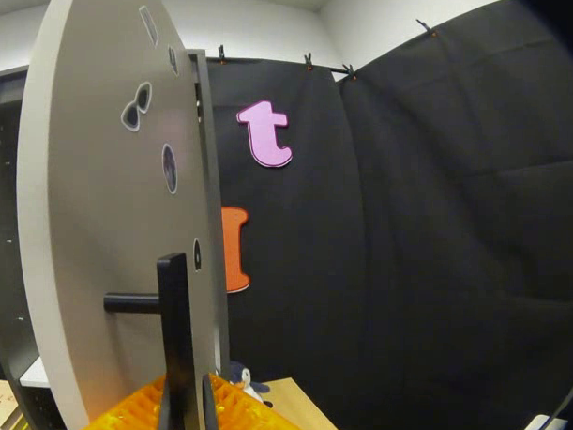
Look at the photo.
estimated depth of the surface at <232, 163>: 36 inches
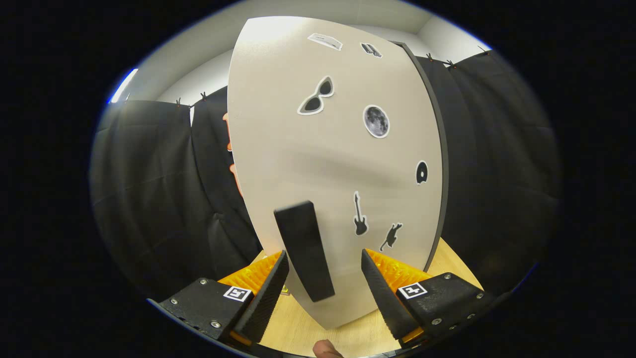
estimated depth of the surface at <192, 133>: 31 inches
